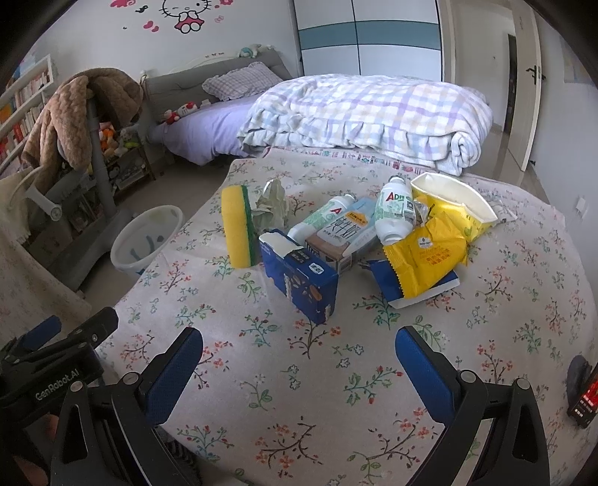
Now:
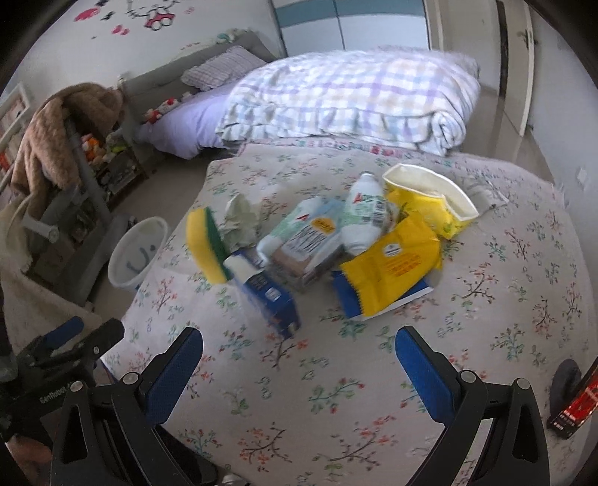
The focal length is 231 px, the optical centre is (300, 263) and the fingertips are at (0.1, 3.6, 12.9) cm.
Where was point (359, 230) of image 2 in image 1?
[394, 223]
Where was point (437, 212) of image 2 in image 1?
[458, 219]
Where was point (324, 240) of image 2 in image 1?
[359, 230]
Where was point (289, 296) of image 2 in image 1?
[334, 271]
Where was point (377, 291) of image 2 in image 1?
[416, 275]
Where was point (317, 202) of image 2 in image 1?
[348, 199]
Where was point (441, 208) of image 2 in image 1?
[462, 215]
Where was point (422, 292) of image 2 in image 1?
[452, 284]
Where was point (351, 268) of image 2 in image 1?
[392, 253]
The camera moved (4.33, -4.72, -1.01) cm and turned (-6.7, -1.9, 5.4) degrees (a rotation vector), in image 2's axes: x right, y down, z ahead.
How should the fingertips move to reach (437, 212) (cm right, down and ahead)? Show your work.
Match in image 1: (458, 219)
Lens distortion: too large to triangulate
Depth by eye ≈ 25.5 cm
Right of the camera ≈ 17.5 cm
Down from the camera ≈ -6.5 cm
From the fingertips = (right, down, depth) - fingertips = (17.5, -6.5, 25.5) - (0.1, 3.6, 12.9) = (17.4, -10.1, 12.6) cm
Would the fingertips close on that exact spot? no
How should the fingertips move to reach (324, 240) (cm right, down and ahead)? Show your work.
Match in image 1: (359, 230)
Lens distortion: small
With the camera's turn undone = (359, 230) rotated by (6.7, 1.9, -5.4) degrees = (364, 195)
Parallax in y = 195 - 240 = -45 px
Pixels from centre = 195 - 263 = -68 px
Depth = (focal length · move down - pixels from centre · move ahead) / parallax = (231 · (-4.72) - (-68) · (-1.01)) / (-45) = (-1090.32 - 68.68) / (-45) = -1159 / (-45) = 25.8 cm
Right of the camera = (x - centre x) · depth / focal length = (324 - 300) · 25.8 / 231 = 2.7 cm
Down from the camera = (y - centre y) · depth / focal length = (240 - 263) · 25.8 / 231 = -2.6 cm
From the fingertips = (right, down, depth) - fingertips = (2.7, -2.6, 25.8) - (0.1, 3.6, 12.9) = (2.6, -6.2, 12.9) cm
Would the fingertips close on that exact spot? no
